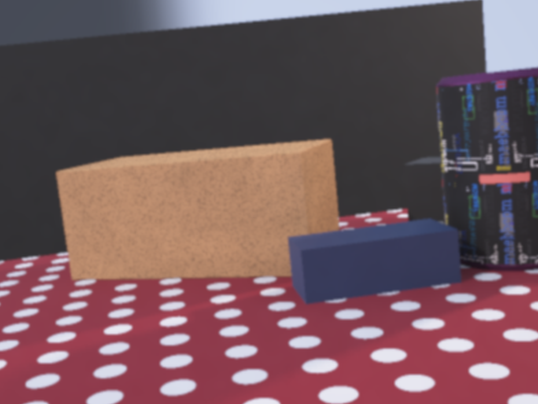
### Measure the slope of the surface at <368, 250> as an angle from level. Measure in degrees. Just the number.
90

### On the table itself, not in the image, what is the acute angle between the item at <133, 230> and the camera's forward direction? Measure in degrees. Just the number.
72

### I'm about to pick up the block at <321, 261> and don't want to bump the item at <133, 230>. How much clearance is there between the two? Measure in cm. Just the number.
1.4

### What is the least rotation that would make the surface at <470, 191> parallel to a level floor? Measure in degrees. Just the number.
90

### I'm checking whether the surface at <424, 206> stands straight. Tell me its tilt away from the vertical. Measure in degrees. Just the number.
0

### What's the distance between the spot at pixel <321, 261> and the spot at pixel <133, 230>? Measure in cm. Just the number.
14.6

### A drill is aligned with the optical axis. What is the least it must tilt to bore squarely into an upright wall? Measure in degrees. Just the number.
8

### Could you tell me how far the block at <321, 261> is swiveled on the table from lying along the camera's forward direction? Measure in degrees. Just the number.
82

